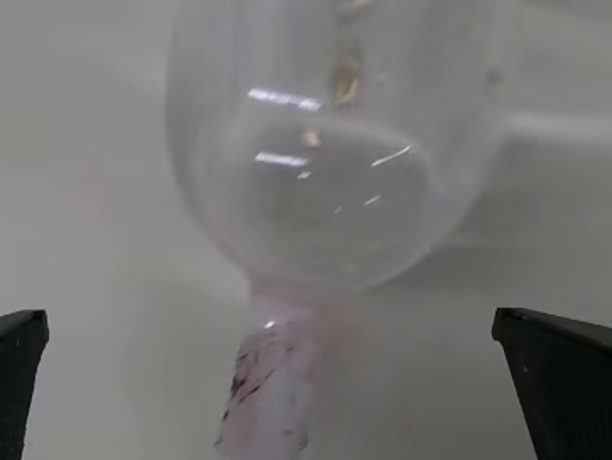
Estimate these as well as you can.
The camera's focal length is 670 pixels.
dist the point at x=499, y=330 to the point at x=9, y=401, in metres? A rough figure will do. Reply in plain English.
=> About 0.07 metres apart.
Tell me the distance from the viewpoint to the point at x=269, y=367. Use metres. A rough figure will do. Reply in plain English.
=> Its depth is about 0.12 metres.
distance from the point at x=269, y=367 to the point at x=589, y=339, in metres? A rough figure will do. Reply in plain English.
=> 0.05 metres
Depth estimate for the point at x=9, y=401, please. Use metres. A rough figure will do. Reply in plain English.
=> The point at x=9, y=401 sits about 0.08 metres away.
